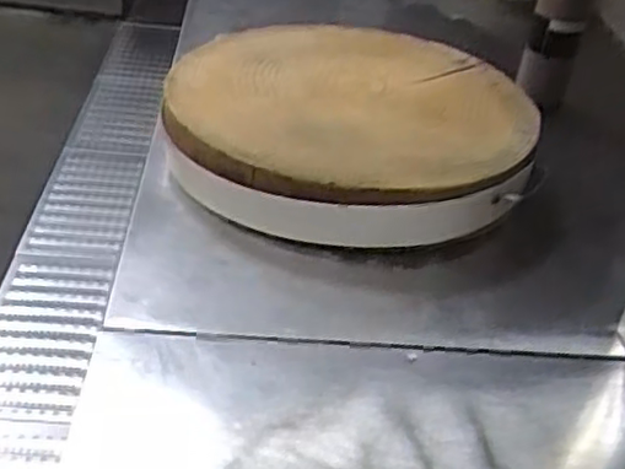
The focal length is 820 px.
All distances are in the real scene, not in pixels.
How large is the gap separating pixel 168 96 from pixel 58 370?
1024 mm

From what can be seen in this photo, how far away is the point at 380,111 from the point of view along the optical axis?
103.5 cm

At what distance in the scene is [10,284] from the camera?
2024mm

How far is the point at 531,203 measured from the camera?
1.377 m

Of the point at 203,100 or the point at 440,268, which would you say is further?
the point at 203,100

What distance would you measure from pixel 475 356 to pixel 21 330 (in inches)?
54.39

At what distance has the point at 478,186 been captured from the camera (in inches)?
34.97

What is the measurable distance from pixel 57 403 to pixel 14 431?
4.54 inches

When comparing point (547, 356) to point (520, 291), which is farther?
point (520, 291)

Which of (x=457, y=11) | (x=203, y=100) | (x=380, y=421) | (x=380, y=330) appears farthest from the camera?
(x=457, y=11)

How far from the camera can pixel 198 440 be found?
28.18 inches

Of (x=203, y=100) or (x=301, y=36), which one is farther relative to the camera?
(x=301, y=36)

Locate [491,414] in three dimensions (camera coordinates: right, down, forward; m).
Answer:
(0.156, 0.157, 0.724)

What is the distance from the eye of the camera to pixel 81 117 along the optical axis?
110.56 inches

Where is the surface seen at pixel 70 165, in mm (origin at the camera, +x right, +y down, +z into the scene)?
(-744, -213, 2508)

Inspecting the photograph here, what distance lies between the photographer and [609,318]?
836mm

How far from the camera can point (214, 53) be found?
3.479ft

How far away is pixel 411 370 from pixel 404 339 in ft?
0.126

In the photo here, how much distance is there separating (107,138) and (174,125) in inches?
72.10

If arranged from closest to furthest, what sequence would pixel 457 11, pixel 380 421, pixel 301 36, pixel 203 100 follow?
pixel 380 421 < pixel 203 100 < pixel 301 36 < pixel 457 11

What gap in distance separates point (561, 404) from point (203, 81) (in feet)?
1.868

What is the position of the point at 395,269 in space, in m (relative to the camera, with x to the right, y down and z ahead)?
(0.089, 0.037, 0.881)

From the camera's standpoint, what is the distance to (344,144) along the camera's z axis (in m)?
0.928
